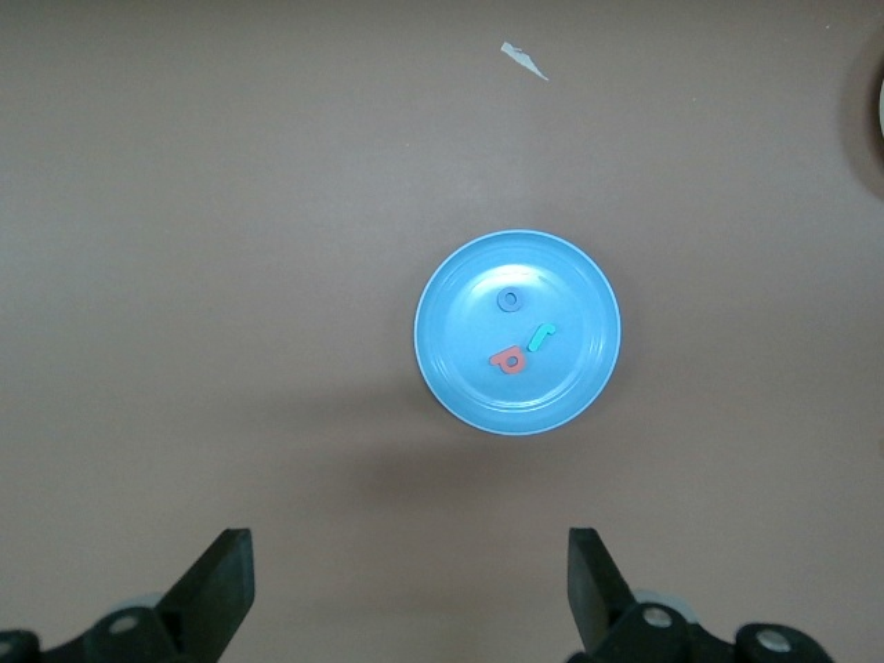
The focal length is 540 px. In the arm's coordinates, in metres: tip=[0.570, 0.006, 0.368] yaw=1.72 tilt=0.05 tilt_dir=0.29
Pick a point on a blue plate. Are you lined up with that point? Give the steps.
Blue plate: pixel (517, 321)
Where the gripper would land: (433, 351)
Offset right in the image ≈ 0.083 m
Offset up in the image ≈ 0.027 m
Image right, in the arm's axes = (cos(yaw), sin(yaw)) = (cos(1.72), sin(1.72)) = (-0.149, 0.989)
Image up, in the arm's axes = (-sin(yaw), cos(yaw)) = (-0.989, -0.149)
Move = offset right · image right + offset up · image up = 0.083 · (-0.149, 0.989) + 0.027 · (-0.989, -0.149) = (-0.039, 0.078) m
Goal = tip + move = (0.570, 0.006) + (-0.039, 0.078) = (0.531, 0.084) m
Length of the move = √((-0.039)² + 0.078²) = 0.087 m
Lined up (within 0.02 m)? 0.087 ≥ 0.02, so no
